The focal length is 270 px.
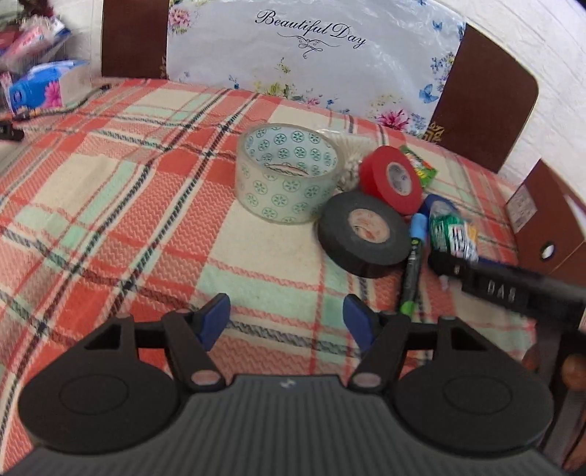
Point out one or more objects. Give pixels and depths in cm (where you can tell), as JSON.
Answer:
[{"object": "floral plastic bag", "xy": [311, 58], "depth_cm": 35.3}, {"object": "plaid tablecloth", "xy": [110, 205], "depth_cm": 18.5}, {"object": "red tape roll", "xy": [390, 179], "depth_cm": 23.5}, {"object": "clear patterned tape roll", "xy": [288, 172]}, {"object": "green marker", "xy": [412, 271], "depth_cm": 18.7}, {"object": "black tape roll", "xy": [364, 232], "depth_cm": 19.8}]

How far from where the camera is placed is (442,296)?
0.192 metres

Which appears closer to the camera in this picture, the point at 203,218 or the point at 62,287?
the point at 62,287

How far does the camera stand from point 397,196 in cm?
23.3

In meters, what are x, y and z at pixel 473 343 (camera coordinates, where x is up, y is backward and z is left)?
(-0.034, -0.066, -0.059)

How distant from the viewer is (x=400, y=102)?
381mm

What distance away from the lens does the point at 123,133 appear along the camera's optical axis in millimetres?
247

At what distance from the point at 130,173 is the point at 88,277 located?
0.357ft

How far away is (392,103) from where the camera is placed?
38.6 centimetres

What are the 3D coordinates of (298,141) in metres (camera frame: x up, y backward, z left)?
(0.086, -0.242, -0.012)

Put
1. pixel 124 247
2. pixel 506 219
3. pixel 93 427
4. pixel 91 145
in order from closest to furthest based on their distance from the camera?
pixel 93 427 < pixel 124 247 < pixel 91 145 < pixel 506 219

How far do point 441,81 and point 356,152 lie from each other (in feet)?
0.850

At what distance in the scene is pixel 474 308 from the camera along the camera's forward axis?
0.191 metres

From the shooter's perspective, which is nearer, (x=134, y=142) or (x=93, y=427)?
(x=93, y=427)

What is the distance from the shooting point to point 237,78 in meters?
0.391

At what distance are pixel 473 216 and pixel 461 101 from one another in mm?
222

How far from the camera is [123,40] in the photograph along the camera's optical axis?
0.334m
